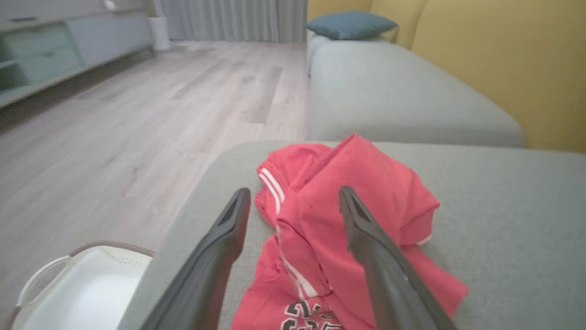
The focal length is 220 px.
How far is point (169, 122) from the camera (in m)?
1.298
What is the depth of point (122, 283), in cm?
50.4
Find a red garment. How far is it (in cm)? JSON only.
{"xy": [306, 294], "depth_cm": 19.5}
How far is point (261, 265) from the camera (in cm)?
21.7
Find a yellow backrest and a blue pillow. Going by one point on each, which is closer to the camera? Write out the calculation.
Yellow backrest: pixel (507, 44), depth ≈ 70.1 cm
Blue pillow: pixel (353, 25), depth ≈ 143.5 cm
Compare the depths: 70.1 < 143.5
Closer to the camera: yellow backrest
